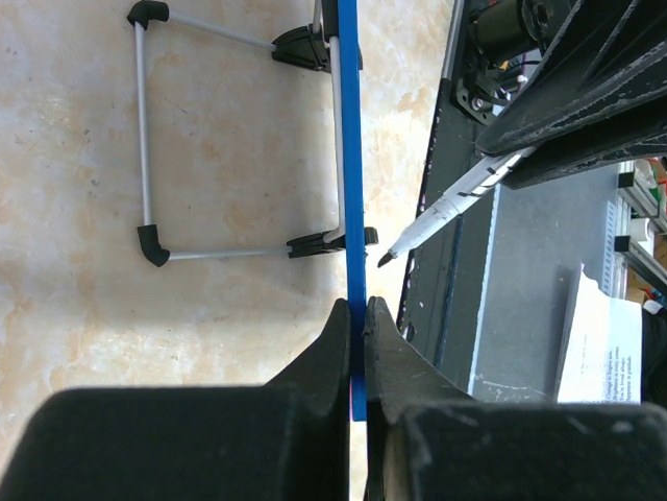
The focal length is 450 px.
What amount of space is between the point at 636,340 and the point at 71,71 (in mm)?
837

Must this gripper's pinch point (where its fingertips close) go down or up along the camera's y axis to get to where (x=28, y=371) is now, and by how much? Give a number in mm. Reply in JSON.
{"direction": "down", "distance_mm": 42}

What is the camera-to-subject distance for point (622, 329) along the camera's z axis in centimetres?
71.5

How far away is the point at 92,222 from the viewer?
0.844ft

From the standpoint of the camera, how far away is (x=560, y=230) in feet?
2.067

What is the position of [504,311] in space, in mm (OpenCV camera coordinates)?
(204, 72, 523)

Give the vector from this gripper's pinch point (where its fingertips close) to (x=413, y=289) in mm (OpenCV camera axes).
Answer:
(67, 18, 276)

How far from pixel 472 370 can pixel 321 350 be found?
0.420 meters

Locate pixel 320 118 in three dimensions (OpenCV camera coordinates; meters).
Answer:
(-0.010, -0.106, 0.364)

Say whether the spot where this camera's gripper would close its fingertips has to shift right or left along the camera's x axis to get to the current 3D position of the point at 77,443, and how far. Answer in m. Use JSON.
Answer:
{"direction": "left", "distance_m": 0.027}

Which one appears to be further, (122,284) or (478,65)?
(478,65)

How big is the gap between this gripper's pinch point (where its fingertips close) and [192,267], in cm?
17.4

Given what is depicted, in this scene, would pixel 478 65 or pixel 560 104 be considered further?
pixel 478 65

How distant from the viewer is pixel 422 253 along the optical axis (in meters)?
0.437

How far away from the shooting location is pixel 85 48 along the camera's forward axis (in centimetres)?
25.9

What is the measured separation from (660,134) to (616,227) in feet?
2.572

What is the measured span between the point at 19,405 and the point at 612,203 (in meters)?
0.869

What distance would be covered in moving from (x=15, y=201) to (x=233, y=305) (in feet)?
0.439

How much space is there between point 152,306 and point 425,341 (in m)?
0.259

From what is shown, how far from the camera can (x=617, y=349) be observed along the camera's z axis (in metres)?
0.703

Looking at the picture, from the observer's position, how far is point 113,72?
10.55 inches

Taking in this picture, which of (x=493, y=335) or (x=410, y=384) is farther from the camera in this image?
(x=493, y=335)

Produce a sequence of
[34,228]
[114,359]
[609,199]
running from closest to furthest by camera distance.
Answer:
[34,228], [114,359], [609,199]

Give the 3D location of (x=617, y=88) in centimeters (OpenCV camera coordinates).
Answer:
(7.9, -4.5, 12.0)

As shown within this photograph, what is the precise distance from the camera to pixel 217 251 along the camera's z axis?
0.302 m

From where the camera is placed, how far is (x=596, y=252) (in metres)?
0.716

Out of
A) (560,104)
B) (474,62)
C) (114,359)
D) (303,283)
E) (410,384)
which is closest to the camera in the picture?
(410,384)
